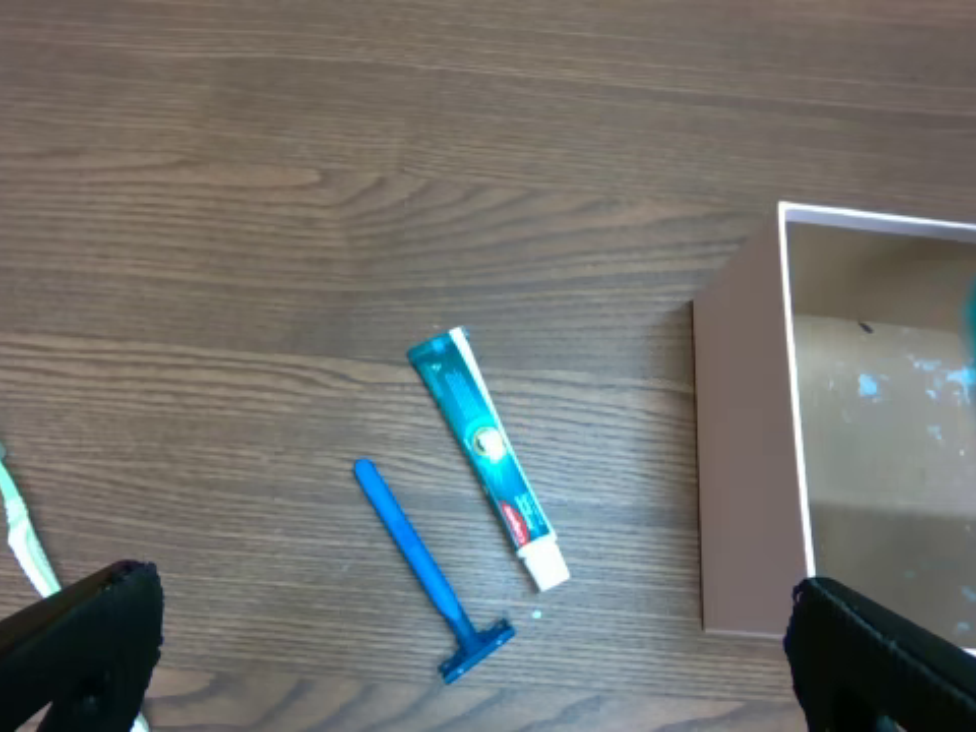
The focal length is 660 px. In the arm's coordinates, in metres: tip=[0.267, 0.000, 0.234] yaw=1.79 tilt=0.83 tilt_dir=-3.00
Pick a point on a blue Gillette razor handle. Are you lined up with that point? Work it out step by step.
Blue Gillette razor handle: at (476, 641)
Where the gripper would land if lowered straight down: (427, 615)
Gap right in the image ~ 0.023 m
Gap up in the image ~ -0.012 m
Image right, in the arm's axes = (cos(yaw), sin(yaw)) = (cos(1.79), sin(1.79)) = (-0.217, 0.976)
Image up, in the arm's axes = (-sin(yaw), cos(yaw)) = (-0.976, -0.217)
Move = gap right * image right + gap up * image up = 0.023 * (-0.217, 0.976) + (-0.012) * (-0.976, -0.217) = (0.007, 0.025) m
Target = tip + move = (0.267, 0.000) + (0.007, 0.025) = (0.274, 0.025) m
Length of the move = sqrt(0.007**2 + 0.025**2) = 0.026 m
Lined up (within 0.02 m)? 0.026 >= 0.02, so no
